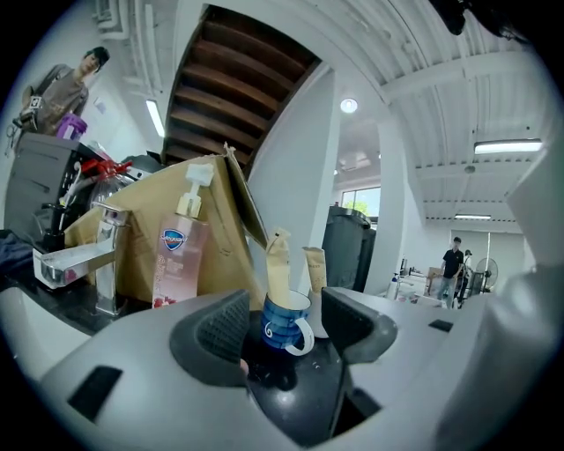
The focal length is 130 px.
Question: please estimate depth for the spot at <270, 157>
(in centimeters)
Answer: 152 centimeters

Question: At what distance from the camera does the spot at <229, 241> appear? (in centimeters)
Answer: 22 centimeters

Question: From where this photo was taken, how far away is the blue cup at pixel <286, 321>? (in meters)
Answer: 0.16 meters

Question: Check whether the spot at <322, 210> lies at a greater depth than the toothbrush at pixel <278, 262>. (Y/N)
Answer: Y

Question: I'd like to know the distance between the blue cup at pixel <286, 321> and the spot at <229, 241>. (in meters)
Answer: 0.16 meters

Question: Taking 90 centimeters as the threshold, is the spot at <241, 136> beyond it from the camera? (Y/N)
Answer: Y

